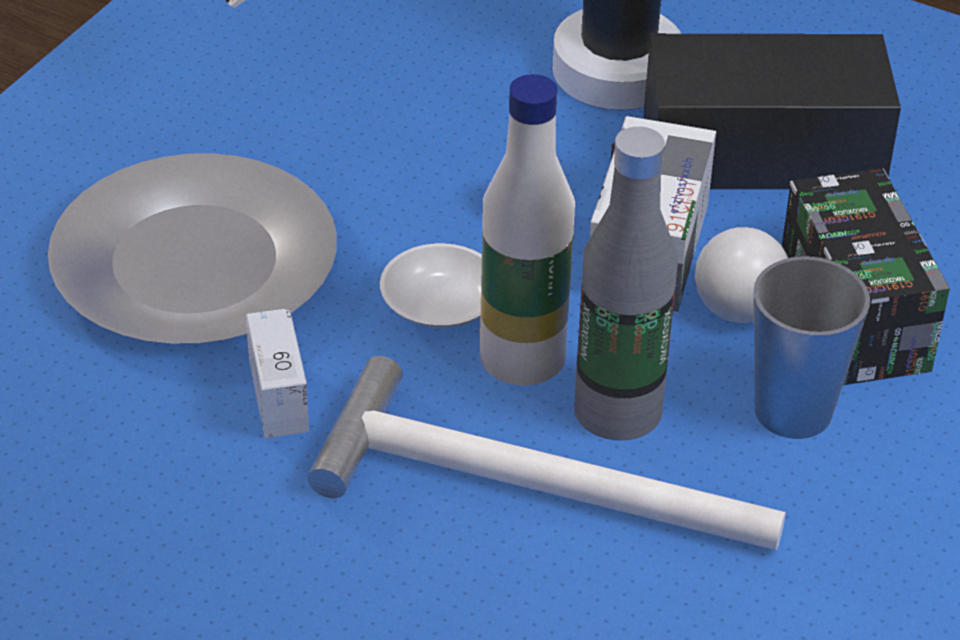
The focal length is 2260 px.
Query: How far away from the viewer does pixel 495,330 sit? Measure in metres.
Result: ~1.52 m.
Query: From the camera, how far is the cup seen at 801,358? Measure in metres.
Result: ~1.45 m.
Query: What's the range from the camera to the hammer seen at 519,466? Measure in metres.
Result: ~1.46 m.
Query: For this image, determine the depth of pixel 581,226. Measure in metres.
Result: ~1.67 m.
Query: Estimate depth: the bottle seen at 627,298. Measure in metres.
Result: ~1.42 m.
Query: Tell me the distance from the viewpoint to pixel 912,229. Measure in metres.
Result: ~1.55 m.
Query: Depth estimate for pixel 762,310, please. Measure in metres.
Result: ~1.45 m.
Query: Which lies at the greater depth: pixel 232,605 or pixel 463,106?
Result: Pixel 463,106.
